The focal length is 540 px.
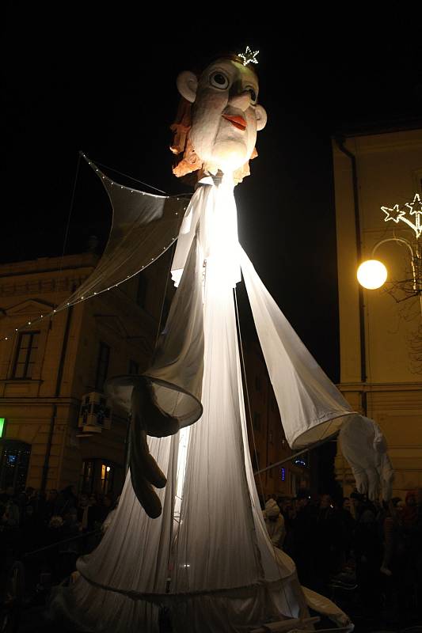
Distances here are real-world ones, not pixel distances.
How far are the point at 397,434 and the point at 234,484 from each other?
8.33m

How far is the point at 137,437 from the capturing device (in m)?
3.09

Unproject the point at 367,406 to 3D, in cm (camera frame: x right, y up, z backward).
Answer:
(334, -192, -1150)

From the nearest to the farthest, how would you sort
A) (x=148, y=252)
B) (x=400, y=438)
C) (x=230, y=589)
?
(x=230, y=589), (x=148, y=252), (x=400, y=438)

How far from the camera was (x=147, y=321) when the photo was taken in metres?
20.6

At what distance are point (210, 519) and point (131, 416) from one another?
1041 millimetres

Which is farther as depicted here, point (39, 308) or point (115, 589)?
point (39, 308)

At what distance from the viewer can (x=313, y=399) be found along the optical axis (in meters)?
4.14

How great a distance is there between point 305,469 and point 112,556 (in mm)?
43991

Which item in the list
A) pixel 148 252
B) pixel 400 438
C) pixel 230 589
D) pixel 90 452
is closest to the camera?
pixel 230 589

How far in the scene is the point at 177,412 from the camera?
3.28 m

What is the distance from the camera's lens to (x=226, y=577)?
350cm

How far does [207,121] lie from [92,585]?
12.2 ft

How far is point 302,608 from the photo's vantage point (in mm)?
3697

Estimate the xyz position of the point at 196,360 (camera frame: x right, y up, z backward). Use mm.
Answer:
(-90, -278, -3412)

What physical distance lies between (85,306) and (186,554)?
13672mm

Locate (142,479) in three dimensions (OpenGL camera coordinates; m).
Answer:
(-0.38, -0.90, -3.00)

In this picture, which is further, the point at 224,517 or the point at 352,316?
the point at 352,316

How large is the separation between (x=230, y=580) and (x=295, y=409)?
1.32 metres

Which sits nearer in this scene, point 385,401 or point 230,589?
point 230,589

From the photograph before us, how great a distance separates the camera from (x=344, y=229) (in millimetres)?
12914

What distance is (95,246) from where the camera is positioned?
675 inches

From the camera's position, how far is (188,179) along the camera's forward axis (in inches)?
201
